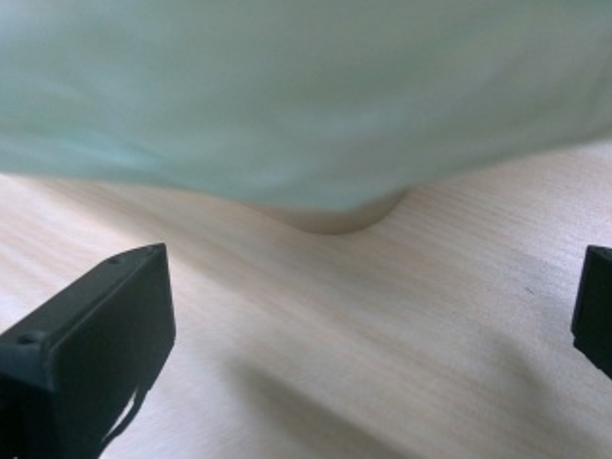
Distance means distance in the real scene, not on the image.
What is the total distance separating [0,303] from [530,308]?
154 mm

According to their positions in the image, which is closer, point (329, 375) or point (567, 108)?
point (329, 375)

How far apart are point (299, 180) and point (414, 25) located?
0.076 metres

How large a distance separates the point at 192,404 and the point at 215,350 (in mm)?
14

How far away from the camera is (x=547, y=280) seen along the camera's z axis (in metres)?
0.110

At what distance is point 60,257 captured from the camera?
13.6 cm

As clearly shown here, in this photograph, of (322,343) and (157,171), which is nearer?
(322,343)

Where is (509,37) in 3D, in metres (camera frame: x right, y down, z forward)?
(0.077, -0.073, 0.151)

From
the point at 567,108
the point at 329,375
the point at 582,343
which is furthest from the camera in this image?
the point at 567,108

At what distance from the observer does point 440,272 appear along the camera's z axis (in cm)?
11.6

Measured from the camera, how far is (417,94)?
147 mm

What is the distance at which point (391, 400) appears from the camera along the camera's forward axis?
0.339ft

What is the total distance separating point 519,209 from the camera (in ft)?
0.398

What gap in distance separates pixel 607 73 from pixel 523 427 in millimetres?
125

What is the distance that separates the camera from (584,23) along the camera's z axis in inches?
5.95

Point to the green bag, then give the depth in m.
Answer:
[312, 96], 0.153 m

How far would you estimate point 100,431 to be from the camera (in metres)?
0.065

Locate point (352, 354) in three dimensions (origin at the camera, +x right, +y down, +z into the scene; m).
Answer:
(0.013, 0.033, 0.110)
